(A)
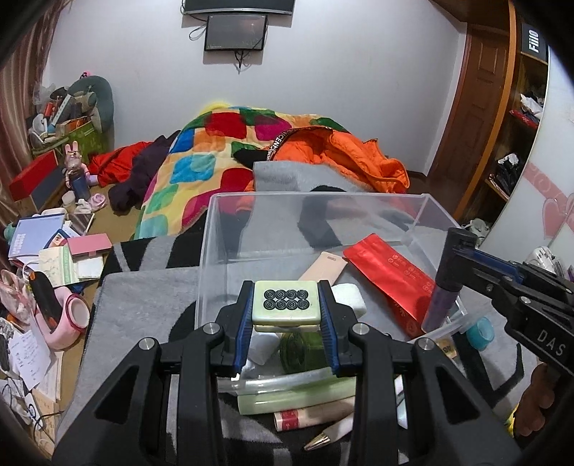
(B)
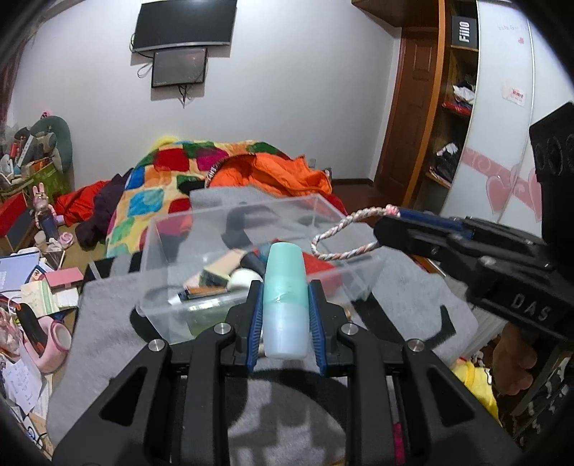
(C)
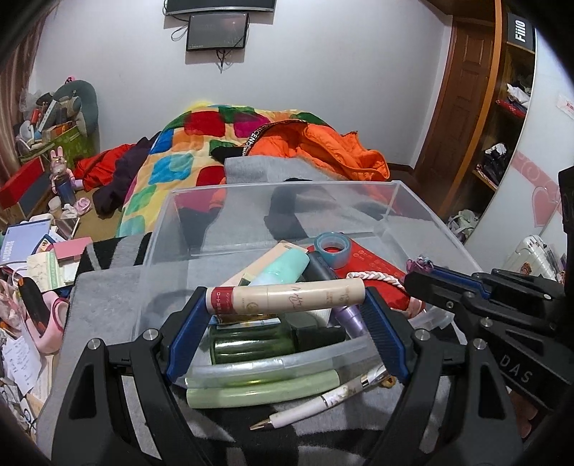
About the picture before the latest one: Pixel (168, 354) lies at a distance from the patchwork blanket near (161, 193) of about 709 millimeters.
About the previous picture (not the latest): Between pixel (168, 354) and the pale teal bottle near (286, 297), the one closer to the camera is pixel (168, 354).
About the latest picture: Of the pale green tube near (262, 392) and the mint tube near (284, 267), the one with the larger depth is the mint tube.
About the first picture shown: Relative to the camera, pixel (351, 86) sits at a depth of 1422 millimeters.
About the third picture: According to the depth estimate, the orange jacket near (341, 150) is 465 millimeters from the camera.
